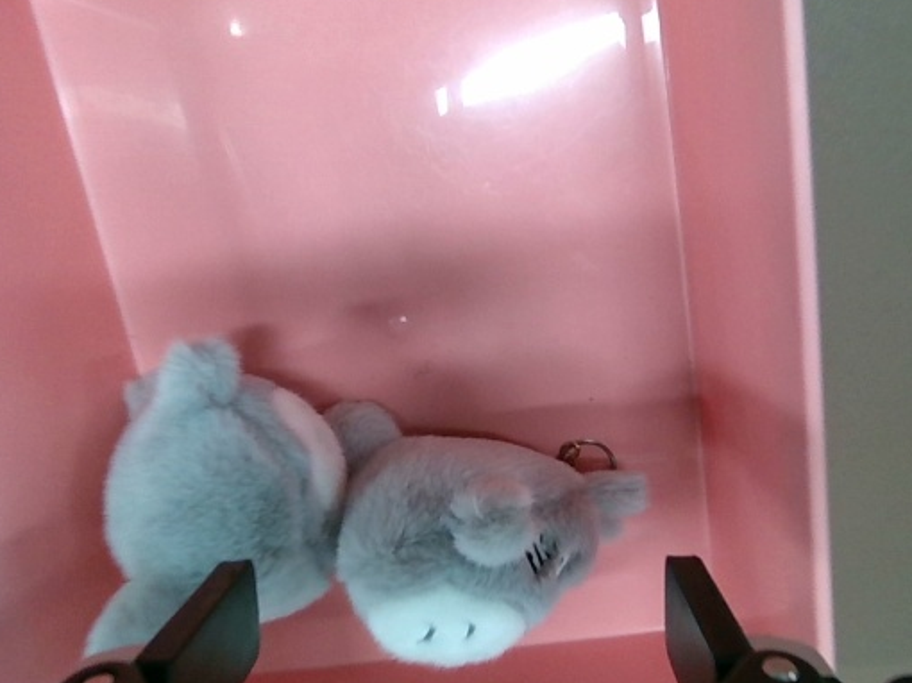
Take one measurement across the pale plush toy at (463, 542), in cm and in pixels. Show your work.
Physical size: about 7.4 cm
Edges: (431, 664), (491, 441)
Apparent size = sqrt((491 - 431)^2 + (664 - 441)^2) = 231 px
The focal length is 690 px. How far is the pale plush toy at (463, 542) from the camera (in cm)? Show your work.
Distance from the camera = focal length * physical size / apparent size = 690 * 7.4 / 231 = 22.1 cm
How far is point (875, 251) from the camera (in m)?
0.249
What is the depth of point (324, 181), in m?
0.251
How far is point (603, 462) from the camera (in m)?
0.274
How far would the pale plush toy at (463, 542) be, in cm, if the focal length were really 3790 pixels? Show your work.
Distance from the camera = focal length * physical size / apparent size = 3790 * 7.4 / 231 = 121.4 cm
